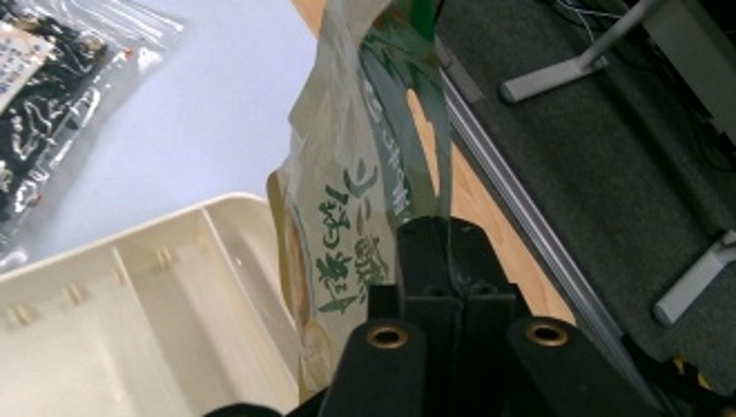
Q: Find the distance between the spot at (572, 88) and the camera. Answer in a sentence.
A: The depth is 157.4 centimeters.
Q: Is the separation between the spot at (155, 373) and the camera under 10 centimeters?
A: No.
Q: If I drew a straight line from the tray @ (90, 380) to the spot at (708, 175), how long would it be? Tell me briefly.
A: roughly 195.5 centimeters
